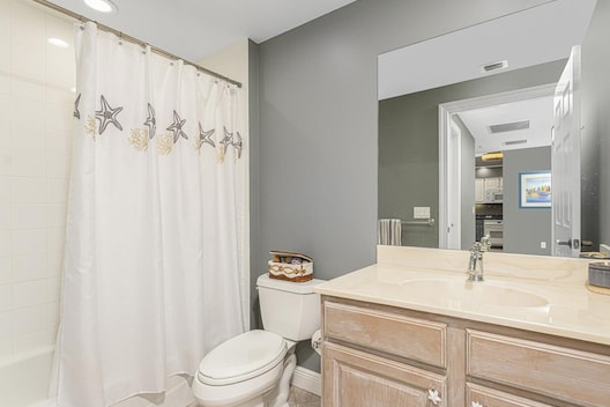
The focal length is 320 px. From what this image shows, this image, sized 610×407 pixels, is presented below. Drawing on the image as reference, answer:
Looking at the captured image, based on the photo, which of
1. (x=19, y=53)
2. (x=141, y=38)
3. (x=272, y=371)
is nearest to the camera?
(x=272, y=371)

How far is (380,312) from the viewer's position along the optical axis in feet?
3.76

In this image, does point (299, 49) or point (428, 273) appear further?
point (299, 49)

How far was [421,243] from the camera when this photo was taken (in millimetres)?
1625

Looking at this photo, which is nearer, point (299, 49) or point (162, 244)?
point (162, 244)

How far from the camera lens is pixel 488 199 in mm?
1470

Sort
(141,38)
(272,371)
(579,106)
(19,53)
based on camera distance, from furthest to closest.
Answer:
(141,38)
(19,53)
(272,371)
(579,106)

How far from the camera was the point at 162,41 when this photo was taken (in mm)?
2300

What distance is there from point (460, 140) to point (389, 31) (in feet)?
2.34

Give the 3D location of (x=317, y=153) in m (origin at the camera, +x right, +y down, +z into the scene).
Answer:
(0.08, -0.32, 2.01)

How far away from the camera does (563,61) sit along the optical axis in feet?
4.09

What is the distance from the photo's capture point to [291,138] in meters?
2.14

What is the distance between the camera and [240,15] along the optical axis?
6.44ft

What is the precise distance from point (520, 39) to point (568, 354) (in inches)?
49.5

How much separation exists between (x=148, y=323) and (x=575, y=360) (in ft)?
5.84

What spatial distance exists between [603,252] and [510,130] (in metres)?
0.61

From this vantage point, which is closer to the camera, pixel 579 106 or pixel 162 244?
pixel 579 106

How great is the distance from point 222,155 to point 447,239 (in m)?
1.43

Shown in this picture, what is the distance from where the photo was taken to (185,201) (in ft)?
6.20

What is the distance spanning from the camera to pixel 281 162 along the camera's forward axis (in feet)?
7.21

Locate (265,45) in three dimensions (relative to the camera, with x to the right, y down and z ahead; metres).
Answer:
(-0.28, -1.13, 2.29)

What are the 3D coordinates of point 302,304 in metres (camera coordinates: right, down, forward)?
(-0.01, 0.57, 1.82)

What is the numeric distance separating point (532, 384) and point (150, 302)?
5.48 feet
